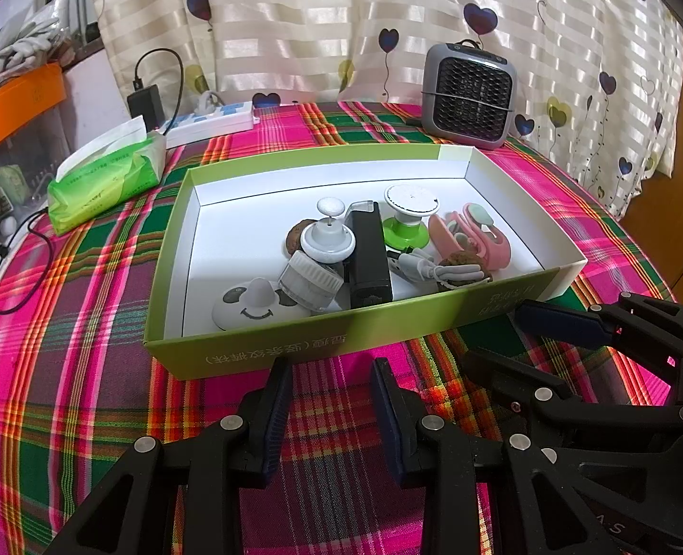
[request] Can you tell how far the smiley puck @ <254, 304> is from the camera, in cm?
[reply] 12.1 centimetres
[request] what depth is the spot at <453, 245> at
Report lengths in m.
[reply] 0.162 metres
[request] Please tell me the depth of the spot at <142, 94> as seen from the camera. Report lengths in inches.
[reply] 10.5 inches
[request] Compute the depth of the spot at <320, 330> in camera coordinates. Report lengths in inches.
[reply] 4.3 inches
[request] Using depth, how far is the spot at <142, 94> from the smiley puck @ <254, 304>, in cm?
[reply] 37.3 centimetres
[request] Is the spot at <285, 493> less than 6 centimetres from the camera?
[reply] no
